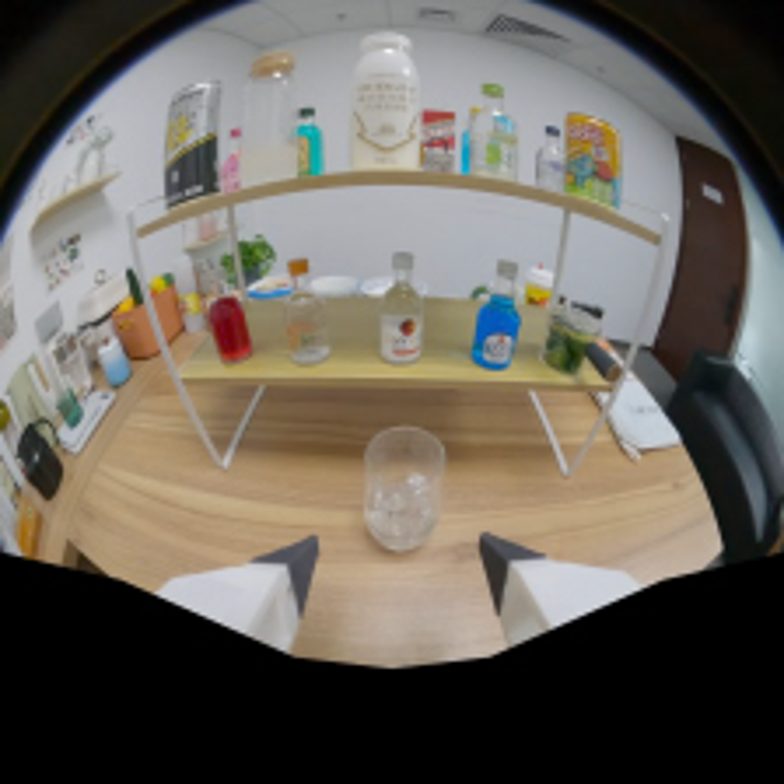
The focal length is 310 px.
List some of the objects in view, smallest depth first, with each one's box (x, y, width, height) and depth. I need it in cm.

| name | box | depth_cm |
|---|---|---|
| glass jar with lid | [542, 298, 60, 76] | 24.1 |
| clear glass bottle | [284, 259, 45, 105] | 24.5 |
| clear glass bottle | [382, 252, 42, 112] | 24.6 |
| blue liquid bottle | [472, 259, 50, 112] | 24.7 |
| red liquid bottle | [210, 294, 42, 70] | 26.0 |
| two-tier shelf rack | [126, 172, 542, 304] | 28.4 |
| clear drinking glass | [364, 427, 80, 126] | 29.1 |
| glass jar with leaves | [220, 234, 56, 53] | 123.3 |

